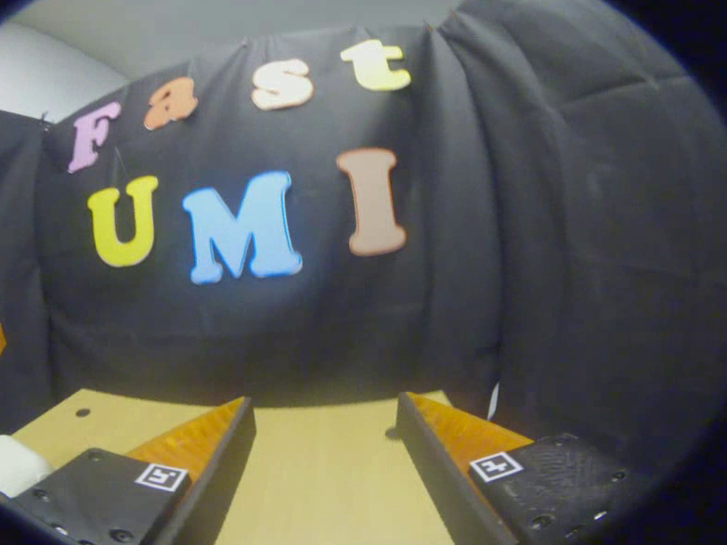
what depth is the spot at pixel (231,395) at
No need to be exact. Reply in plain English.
I'd say 74 cm.
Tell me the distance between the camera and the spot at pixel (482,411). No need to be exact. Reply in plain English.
82 cm from the camera.
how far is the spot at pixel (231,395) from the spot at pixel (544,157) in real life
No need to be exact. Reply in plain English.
They're about 118 cm apart.
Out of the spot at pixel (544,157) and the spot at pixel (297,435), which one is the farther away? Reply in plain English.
The spot at pixel (544,157) is further away.
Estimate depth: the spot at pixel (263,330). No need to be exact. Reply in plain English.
Approximately 75 cm.
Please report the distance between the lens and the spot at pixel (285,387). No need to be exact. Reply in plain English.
Looks like 75 cm.
